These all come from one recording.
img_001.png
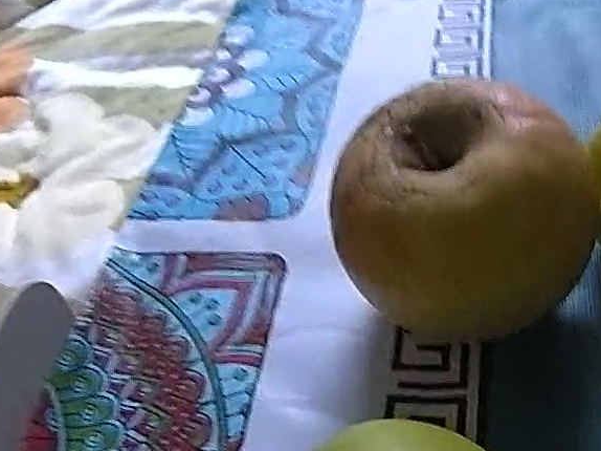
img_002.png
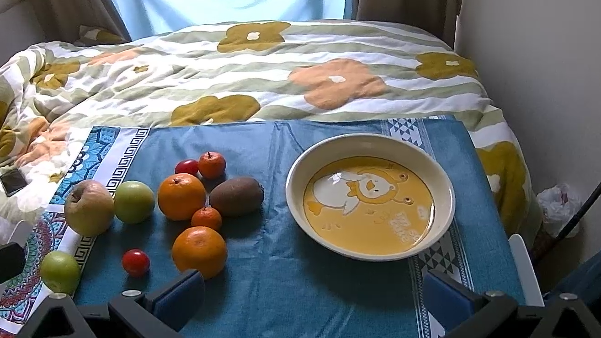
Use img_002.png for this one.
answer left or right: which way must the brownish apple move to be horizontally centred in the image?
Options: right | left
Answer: right
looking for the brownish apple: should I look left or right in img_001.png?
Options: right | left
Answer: right
